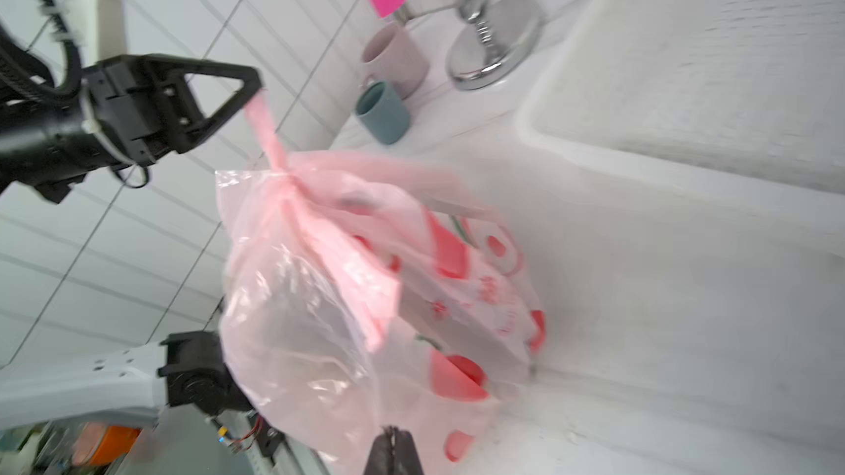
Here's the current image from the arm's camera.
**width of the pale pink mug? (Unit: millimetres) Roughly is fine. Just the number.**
118

